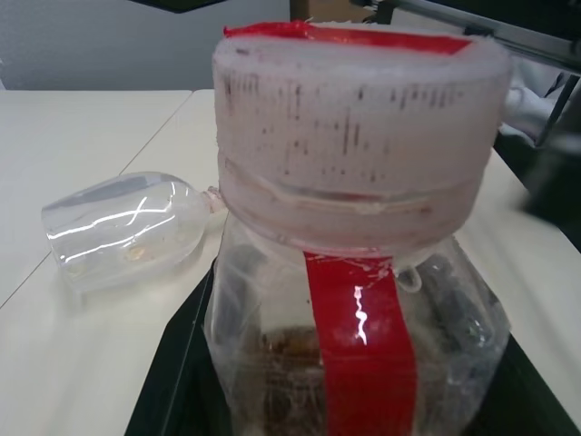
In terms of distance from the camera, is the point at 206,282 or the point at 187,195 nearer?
the point at 206,282

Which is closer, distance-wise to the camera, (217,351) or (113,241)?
(217,351)

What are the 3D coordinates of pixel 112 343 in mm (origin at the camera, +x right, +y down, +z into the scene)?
(-106, 74, 209)

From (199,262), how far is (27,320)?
4.38 inches

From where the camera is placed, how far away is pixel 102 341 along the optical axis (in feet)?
0.69

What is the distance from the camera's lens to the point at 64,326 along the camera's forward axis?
0.22 m

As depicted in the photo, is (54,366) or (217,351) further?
(54,366)

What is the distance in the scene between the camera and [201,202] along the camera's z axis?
0.24 m

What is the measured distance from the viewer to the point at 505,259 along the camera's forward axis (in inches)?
10.03

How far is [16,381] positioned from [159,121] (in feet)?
1.17

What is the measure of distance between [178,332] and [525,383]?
6.2cm

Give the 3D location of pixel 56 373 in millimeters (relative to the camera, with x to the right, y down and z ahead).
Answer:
(-129, 86, 195)

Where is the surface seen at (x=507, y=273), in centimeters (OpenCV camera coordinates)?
(15.0, 3.8, 24.5)

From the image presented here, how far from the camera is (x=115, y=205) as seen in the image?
216mm

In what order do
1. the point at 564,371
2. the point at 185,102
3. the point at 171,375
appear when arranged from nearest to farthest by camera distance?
1. the point at 171,375
2. the point at 564,371
3. the point at 185,102

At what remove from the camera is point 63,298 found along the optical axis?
0.776 feet

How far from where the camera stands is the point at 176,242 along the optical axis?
233 mm

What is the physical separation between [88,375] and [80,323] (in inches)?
1.55

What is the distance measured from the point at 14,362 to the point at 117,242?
8.6cm

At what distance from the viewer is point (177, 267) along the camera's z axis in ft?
0.84

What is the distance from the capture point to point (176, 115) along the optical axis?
1.589 feet

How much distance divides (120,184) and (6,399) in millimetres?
129

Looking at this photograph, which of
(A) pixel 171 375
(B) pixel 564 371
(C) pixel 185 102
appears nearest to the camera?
(A) pixel 171 375
